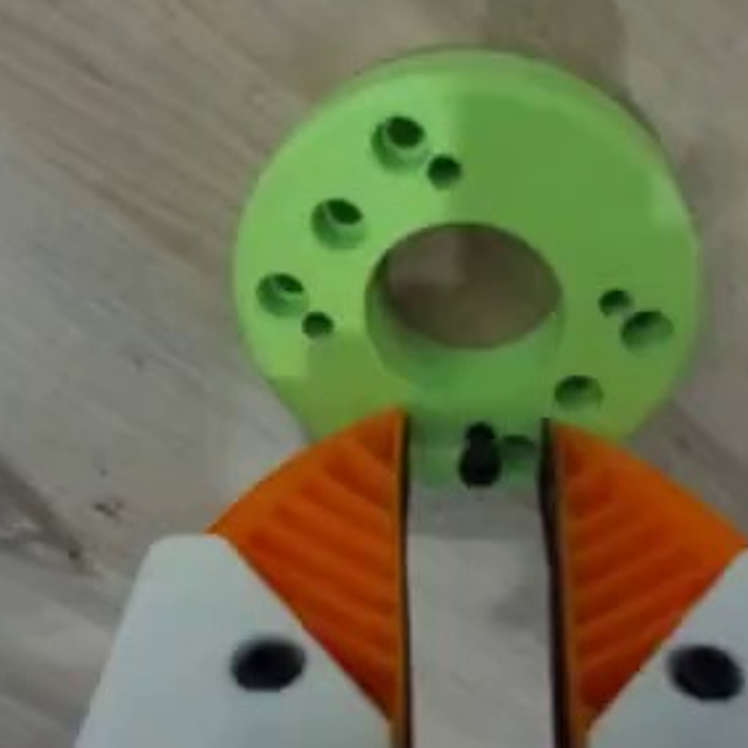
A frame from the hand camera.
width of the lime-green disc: 0.087 m.
